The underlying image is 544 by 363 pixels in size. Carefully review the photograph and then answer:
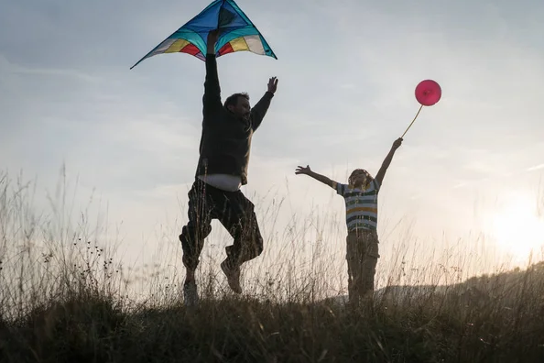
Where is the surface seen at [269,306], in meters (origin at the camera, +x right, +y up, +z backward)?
(-0.02, -0.87, -3.79)

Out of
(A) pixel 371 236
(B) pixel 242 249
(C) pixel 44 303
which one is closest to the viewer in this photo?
(C) pixel 44 303

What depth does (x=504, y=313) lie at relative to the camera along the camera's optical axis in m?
3.81

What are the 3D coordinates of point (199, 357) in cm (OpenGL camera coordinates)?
(-40, -96, -299)

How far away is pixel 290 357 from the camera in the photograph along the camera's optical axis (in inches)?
114

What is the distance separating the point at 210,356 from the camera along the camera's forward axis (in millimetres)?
3040

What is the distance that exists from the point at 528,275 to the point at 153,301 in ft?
10.6

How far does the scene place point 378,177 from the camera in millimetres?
6127

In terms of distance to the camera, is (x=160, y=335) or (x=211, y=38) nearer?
(x=160, y=335)

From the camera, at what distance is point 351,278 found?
18.2ft

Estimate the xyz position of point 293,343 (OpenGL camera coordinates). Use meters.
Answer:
(0.12, -0.88, -2.99)

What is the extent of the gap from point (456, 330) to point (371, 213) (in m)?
2.22

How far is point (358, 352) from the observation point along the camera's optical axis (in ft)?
10.3

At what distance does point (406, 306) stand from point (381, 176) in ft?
7.12

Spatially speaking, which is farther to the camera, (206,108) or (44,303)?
(206,108)

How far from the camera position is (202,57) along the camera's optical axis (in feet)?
18.7

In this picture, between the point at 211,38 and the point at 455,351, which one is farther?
the point at 211,38

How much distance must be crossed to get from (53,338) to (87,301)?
62 centimetres

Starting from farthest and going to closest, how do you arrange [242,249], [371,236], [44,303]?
[371,236] → [242,249] → [44,303]

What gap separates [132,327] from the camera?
11.6 ft

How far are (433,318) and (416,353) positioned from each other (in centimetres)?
68

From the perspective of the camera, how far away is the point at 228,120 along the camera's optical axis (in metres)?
4.78

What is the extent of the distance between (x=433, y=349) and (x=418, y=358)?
12cm
